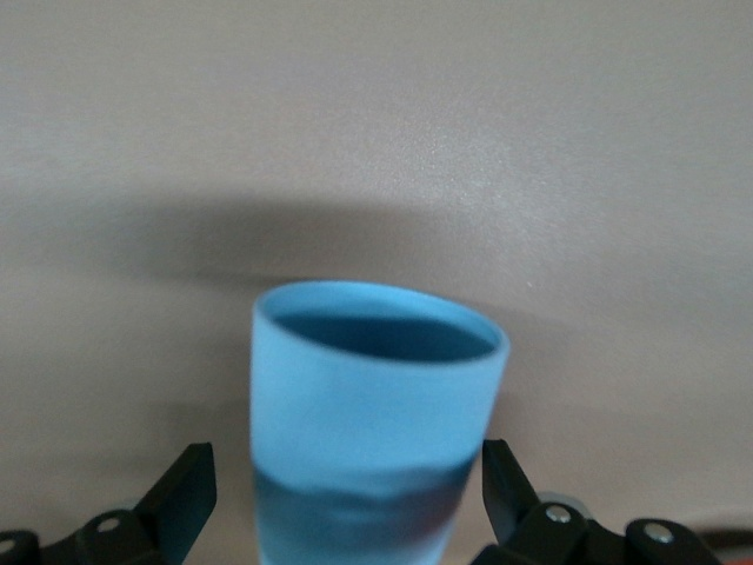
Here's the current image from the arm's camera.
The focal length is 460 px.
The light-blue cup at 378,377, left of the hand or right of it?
right
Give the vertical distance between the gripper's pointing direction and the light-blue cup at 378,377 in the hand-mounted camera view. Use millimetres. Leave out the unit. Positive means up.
43
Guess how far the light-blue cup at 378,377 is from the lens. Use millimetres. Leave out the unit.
111
